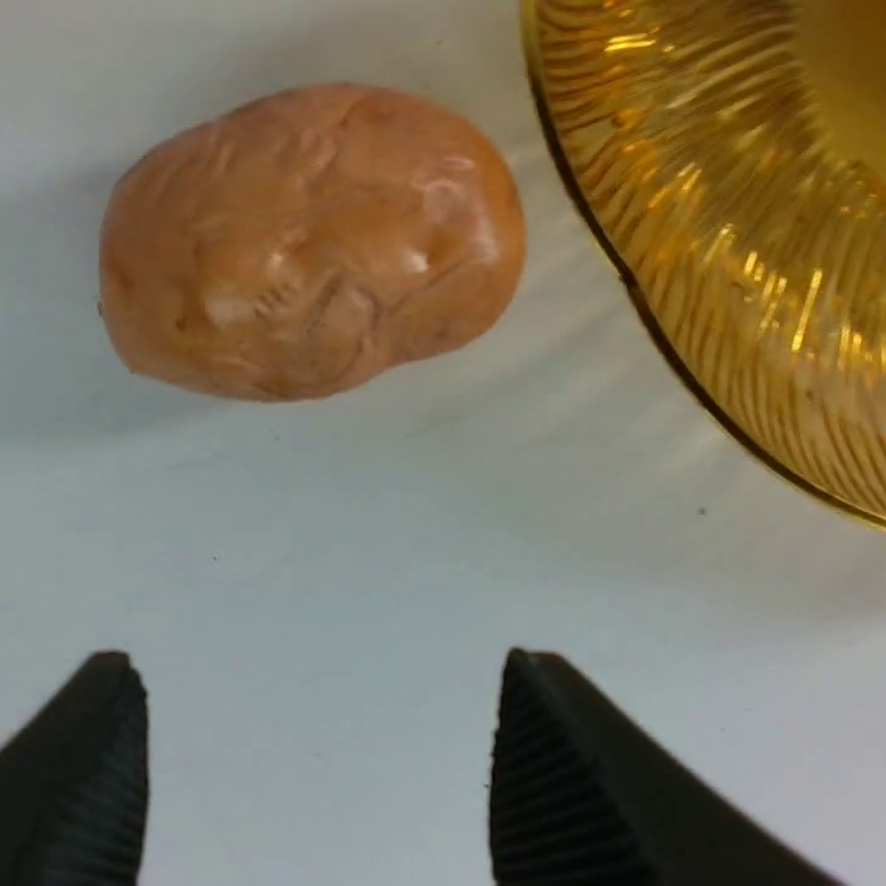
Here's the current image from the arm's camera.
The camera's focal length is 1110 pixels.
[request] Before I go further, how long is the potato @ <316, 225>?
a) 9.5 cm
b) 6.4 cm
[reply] a
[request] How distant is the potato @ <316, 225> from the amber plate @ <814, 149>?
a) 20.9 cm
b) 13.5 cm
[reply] b
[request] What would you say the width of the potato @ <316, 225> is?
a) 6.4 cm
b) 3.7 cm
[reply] a
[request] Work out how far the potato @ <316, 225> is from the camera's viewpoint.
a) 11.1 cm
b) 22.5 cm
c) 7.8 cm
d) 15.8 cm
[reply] b
